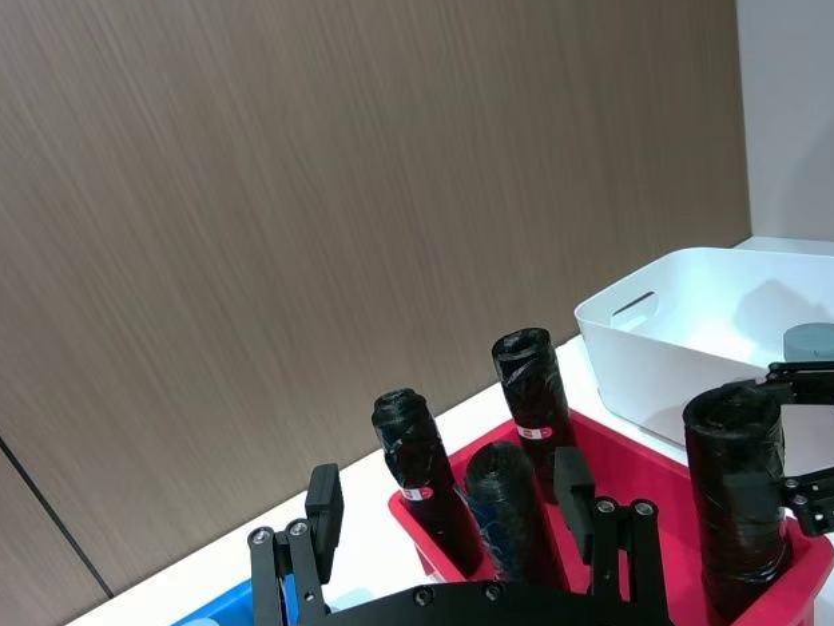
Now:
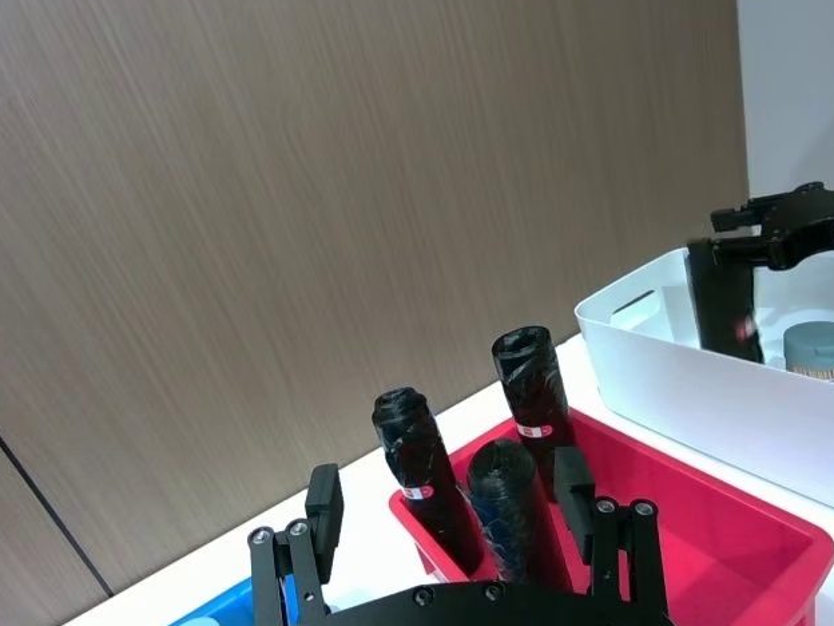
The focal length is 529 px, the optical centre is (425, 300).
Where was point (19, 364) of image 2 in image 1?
[19, 365]
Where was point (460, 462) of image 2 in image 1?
[459, 463]
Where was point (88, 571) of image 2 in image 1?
[88, 572]
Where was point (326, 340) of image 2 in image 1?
[326, 341]
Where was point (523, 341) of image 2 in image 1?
[523, 343]
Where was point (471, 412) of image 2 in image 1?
[471, 413]
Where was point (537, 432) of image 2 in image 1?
[537, 434]
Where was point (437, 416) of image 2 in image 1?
[437, 417]
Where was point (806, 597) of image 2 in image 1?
[805, 601]
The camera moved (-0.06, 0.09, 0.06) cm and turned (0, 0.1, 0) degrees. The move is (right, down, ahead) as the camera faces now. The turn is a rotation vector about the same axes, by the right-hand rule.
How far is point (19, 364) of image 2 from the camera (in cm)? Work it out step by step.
Match in image 1: (19, 365)
Lens distortion: small
With the camera's turn undone = (19, 365) rotated by (0, -0.1, 0) degrees = (18, 365)
Disparity in x = 18 - 19 = -1 px, too small to triangulate
Depth ≈ 44.8 cm
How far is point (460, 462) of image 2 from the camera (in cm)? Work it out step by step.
Match in image 1: (459, 463)
Lens distortion: small
With the camera's turn undone = (459, 463) rotated by (0, -0.1, 0) degrees = (458, 463)
Disparity in x = 458 - 460 = -2 px, too small to triangulate
Depth ≈ 44.0 cm
